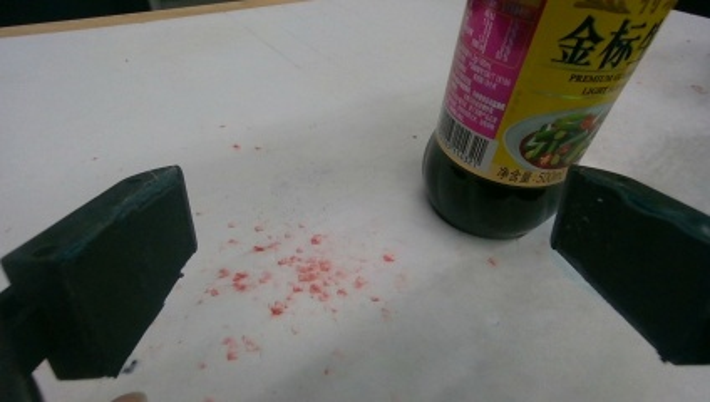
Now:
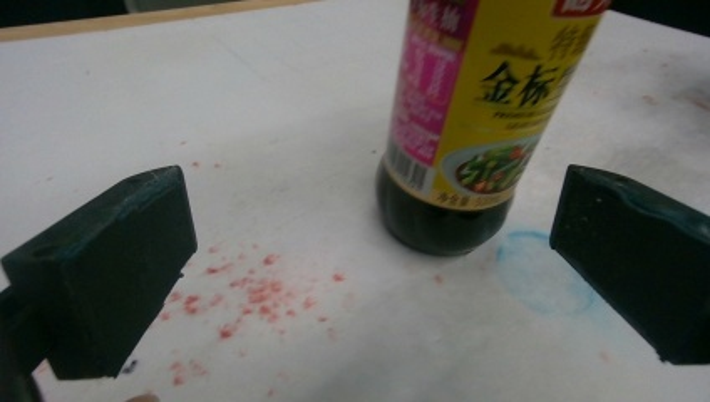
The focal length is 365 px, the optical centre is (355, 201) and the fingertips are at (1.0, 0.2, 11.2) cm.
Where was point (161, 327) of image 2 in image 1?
[211, 302]
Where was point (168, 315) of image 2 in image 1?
[217, 291]
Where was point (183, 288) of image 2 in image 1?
[231, 265]
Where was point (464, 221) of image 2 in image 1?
[522, 202]
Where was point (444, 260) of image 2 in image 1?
[497, 243]
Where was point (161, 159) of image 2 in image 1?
[202, 142]
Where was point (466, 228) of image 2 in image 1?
[523, 209]
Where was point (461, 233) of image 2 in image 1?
[517, 214]
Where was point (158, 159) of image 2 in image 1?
[200, 142]
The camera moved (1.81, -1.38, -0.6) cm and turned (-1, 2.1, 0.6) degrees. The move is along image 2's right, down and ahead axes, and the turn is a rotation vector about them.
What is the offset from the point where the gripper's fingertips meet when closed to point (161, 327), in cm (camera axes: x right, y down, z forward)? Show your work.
In image 1: (211, 302)
Lens distortion: small
With the camera's turn undone = (211, 302) rotated by (1, -2.1, -0.6) degrees = (197, 298)
Parallax in x = 197 − 161 = 36 px
Pixels from centre = 197 − 355 = -158 px
Depth = (focal length × move right − pixels from centre × move ahead) / parallax = (365 × 1.81 − (-158) × (-0.6)) / 36 = (660.65 − 94.8) / 36 = 565.85 / 36 = 15.7 cm
Right of the camera = (x − centre x) × depth / focal length = (161 − 355) × 15.7 / 365 = -8.3 cm
Down from the camera = (y − centre y) × depth / focal length = (327 − 201) × 15.7 / 365 = 5.4 cm
From the fingertips = (right, down, depth) − fingertips = (-8.3, 5.4, 15.7) − (1.0, 0.2, 11.2) = (-9.3, 5.2, 4.5) cm
Between the fingers? no
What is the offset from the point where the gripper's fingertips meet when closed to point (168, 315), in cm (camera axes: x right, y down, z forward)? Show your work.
In image 1: (217, 291)
Lens distortion: small
With the camera's turn undone = (217, 291) rotated by (1, -2.1, -0.6) degrees = (203, 287)
Parallax in x = 203 − 168 = 35 px
Pixels from centre = 203 − 355 = -152 px
Depth = (focal length × move right − pixels from centre × move ahead) / parallax = (365 × 1.81 − (-152) × (-0.6)) / 35 = (660.65 − 91.2) / 35 = 569.45 / 35 = 16.3 cm
Right of the camera = (x − centre x) × depth / focal length = (168 − 355) × 16.3 / 365 = -8.4 cm
Down from the camera = (y − centre y) × depth / focal length = (315 − 201) × 16.3 / 365 = 5.1 cm
From the fingertips = (right, down, depth) − fingertips = (-8.4, 5.1, 16.3) − (1.0, 0.2, 11.2) = (-9.4, 4.9, 5.1) cm
Between the fingers? no
